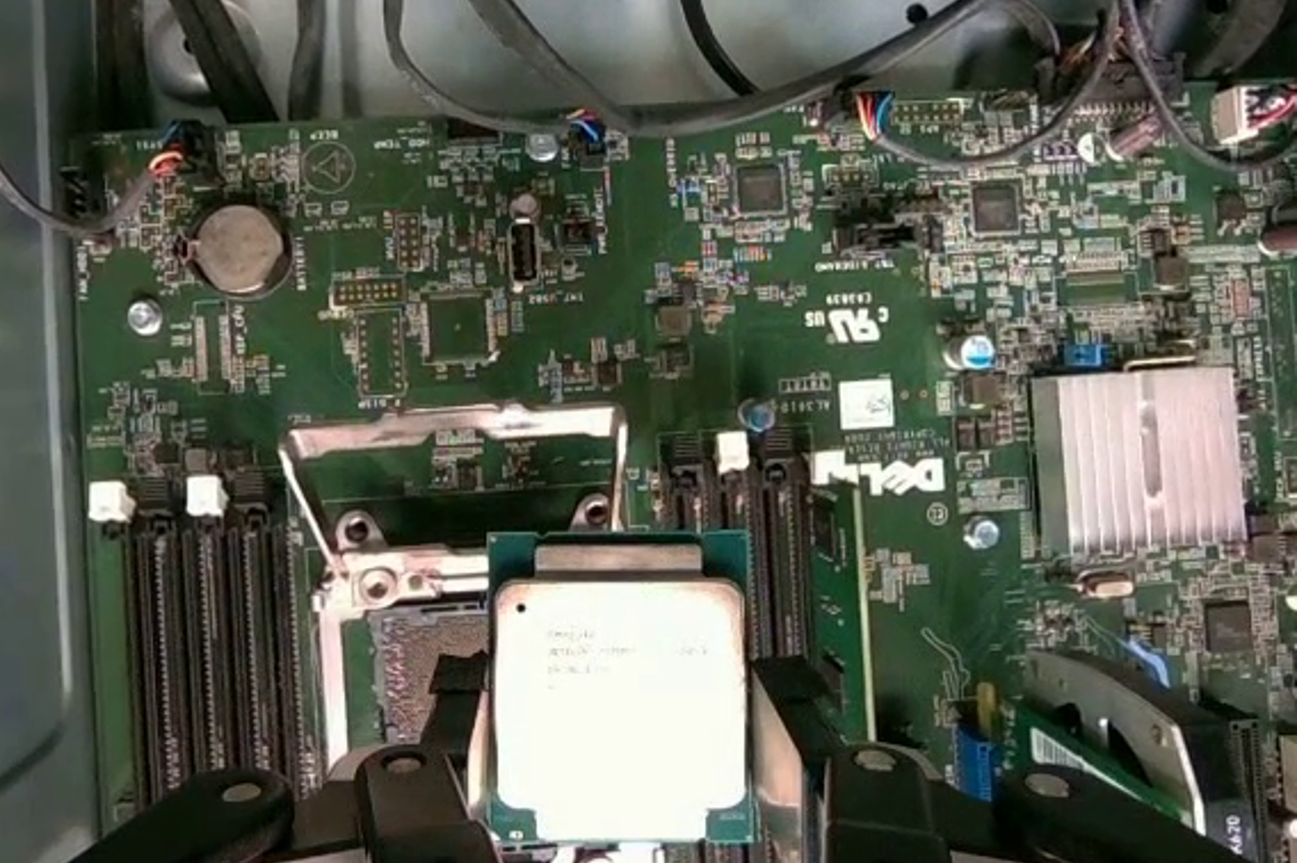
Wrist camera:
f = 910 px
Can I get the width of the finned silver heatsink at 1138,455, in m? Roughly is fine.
It measures about 0.05 metres.

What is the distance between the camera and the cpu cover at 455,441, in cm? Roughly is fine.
It's roughly 21 centimetres from the lens.

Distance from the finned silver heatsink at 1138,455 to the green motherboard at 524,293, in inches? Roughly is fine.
6 inches

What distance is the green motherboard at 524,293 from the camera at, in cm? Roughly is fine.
Its depth is about 21 centimetres.

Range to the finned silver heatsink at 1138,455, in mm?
About 208 millimetres from the camera.

